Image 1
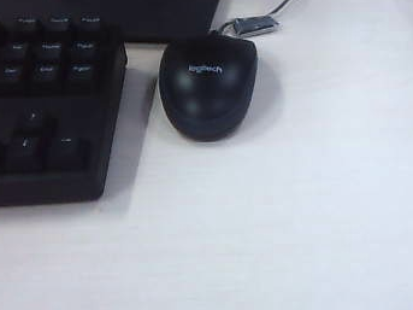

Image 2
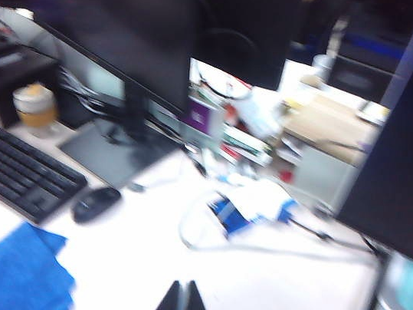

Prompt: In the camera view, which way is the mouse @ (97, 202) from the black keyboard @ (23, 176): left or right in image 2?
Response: right

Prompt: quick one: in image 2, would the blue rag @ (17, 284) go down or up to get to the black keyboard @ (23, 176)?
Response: up

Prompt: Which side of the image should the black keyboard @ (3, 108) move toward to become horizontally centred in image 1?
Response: right

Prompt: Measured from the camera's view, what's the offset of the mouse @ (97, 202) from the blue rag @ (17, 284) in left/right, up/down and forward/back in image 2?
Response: right by 0.086 m, up by 0.120 m, forward by 0.142 m

